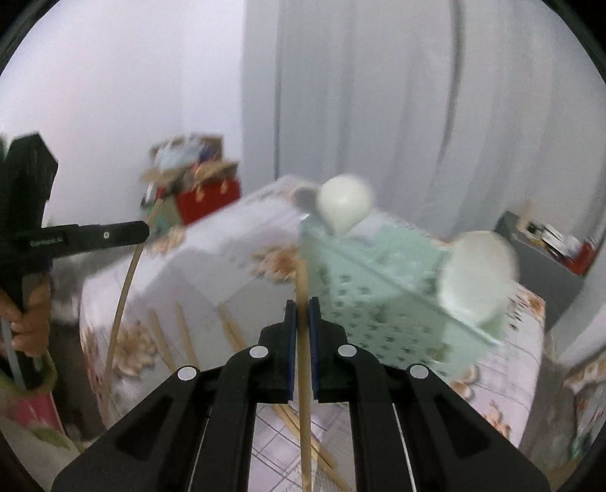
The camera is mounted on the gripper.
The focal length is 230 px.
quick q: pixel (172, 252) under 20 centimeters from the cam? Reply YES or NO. NO.
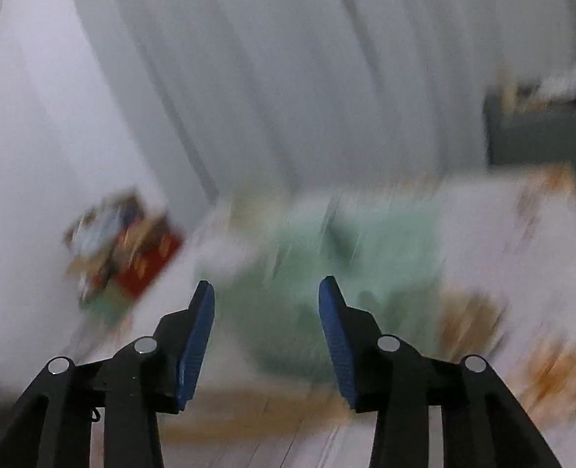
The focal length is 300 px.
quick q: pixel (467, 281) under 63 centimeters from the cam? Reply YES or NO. YES.
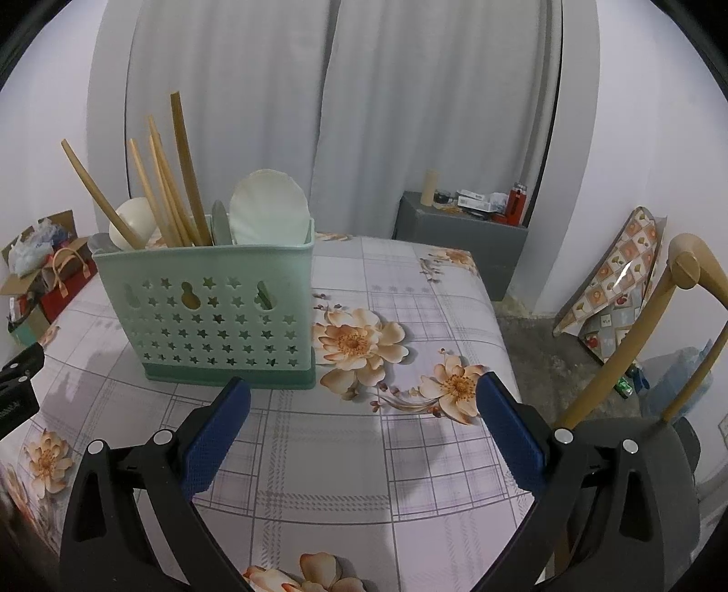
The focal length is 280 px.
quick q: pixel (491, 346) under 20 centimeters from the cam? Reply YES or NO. NO.
